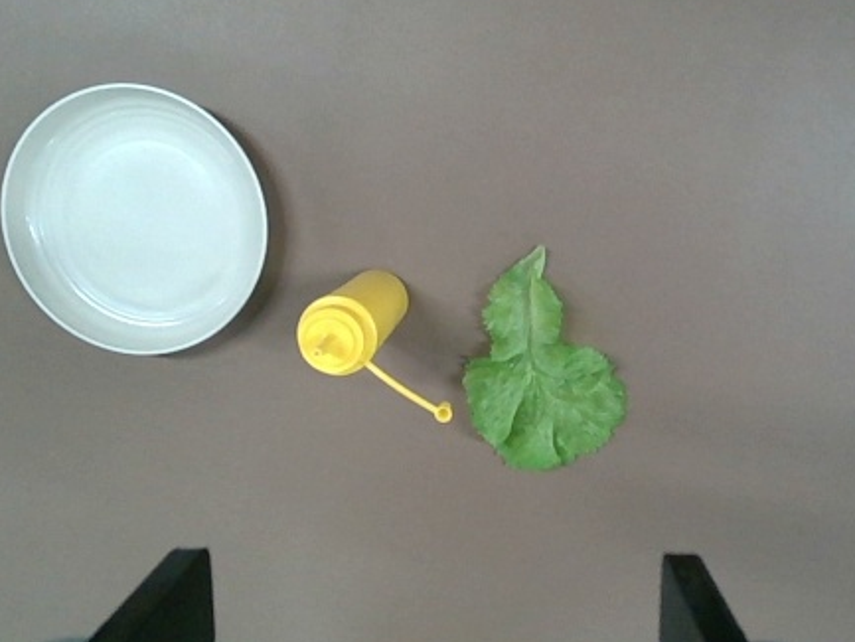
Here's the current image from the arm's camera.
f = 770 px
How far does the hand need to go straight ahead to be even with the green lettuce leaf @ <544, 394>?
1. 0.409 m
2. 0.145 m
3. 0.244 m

1.

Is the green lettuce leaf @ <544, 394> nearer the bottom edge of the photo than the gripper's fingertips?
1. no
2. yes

1.

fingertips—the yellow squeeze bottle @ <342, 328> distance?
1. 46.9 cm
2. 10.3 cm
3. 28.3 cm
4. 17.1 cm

3.

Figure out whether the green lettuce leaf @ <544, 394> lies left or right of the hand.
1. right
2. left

1.

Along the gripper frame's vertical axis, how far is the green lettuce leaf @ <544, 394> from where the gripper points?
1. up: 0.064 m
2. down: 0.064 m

2.

